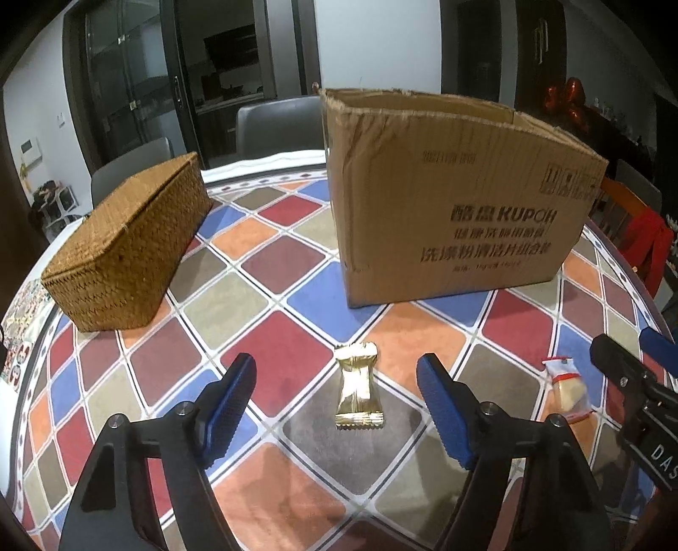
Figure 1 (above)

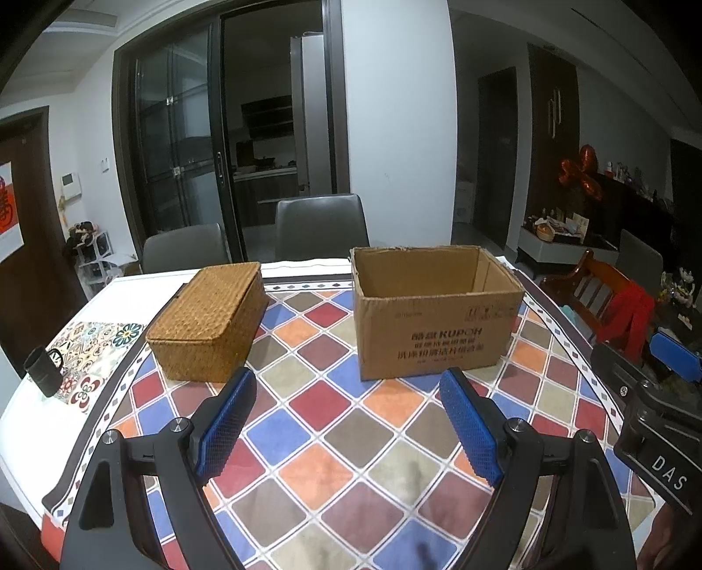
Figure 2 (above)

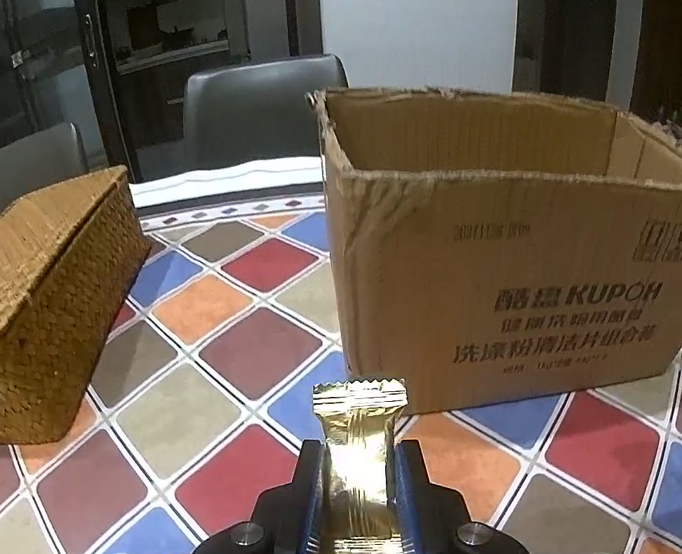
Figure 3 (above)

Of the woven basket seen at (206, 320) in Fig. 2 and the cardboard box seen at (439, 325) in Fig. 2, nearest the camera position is the cardboard box.
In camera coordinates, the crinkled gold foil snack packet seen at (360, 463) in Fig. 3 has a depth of 111 millimetres.
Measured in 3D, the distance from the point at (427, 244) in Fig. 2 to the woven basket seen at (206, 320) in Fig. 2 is 1402 millimetres.
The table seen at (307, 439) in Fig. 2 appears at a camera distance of 311 millimetres.
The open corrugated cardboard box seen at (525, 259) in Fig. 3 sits 172 millimetres from the camera.
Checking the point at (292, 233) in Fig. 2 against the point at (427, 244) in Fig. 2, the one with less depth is the point at (292, 233) in Fig. 2.
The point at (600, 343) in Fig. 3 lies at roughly 212 millimetres from the camera.
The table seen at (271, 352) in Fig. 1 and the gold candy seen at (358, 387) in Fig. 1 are 72 millimetres apart.
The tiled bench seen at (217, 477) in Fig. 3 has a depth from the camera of 214 millimetres.
